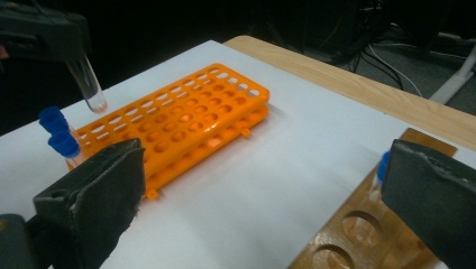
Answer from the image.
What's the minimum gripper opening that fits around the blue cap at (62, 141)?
Something like 1.5 centimetres.
